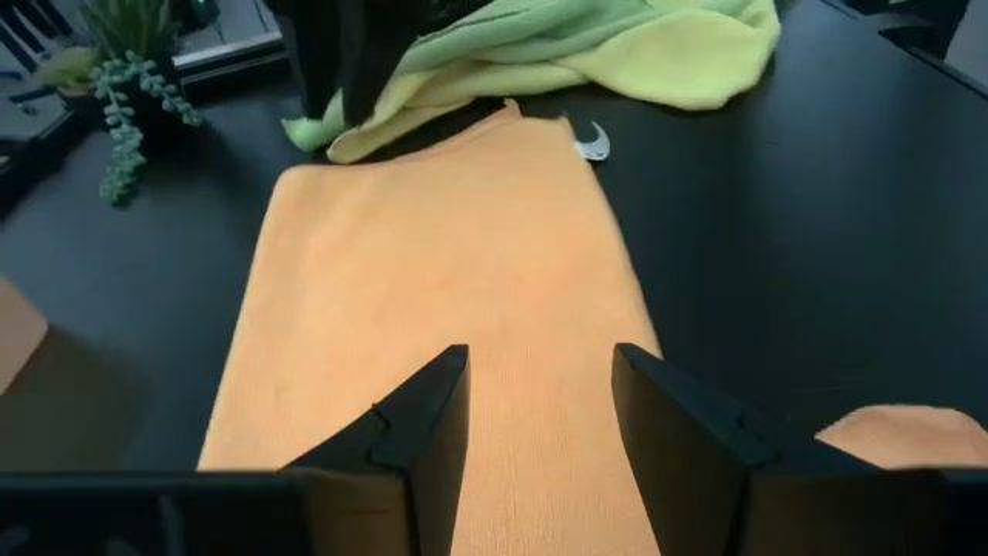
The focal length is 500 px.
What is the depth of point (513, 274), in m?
0.247
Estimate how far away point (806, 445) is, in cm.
6.3
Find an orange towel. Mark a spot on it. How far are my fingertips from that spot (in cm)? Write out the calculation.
Where the fingertips would meet: pixel (544, 371), depth ≈ 11.0 cm
Orange towel: pixel (434, 249), depth ≈ 27.2 cm
Forward = object depth - fingertip depth = 27.2 - 11.0 = 16.2 cm
Right of the fingertips ≈ -4.5 cm
Down from the fingertips ≈ -3.8 cm
Distance = √(forward² + right² + down²) = √(16.2² + (-4.5)² + (-3.8)²) = 17.2 cm
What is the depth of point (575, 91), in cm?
36.6
